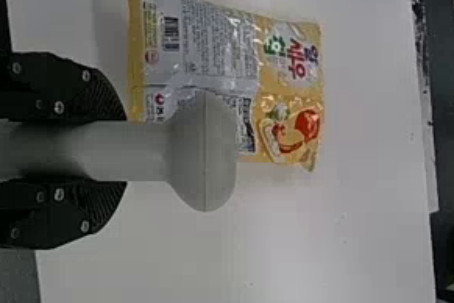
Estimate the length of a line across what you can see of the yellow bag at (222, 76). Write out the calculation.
Physical size ≈ 22.2 cm
Endpoints: (129, 50), (322, 104)
Size in the image = sqrt((322 - 129)^2 + (104 - 50)^2) = 200 px
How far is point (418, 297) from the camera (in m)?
0.575
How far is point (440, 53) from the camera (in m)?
1.990
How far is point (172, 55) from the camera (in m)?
0.310
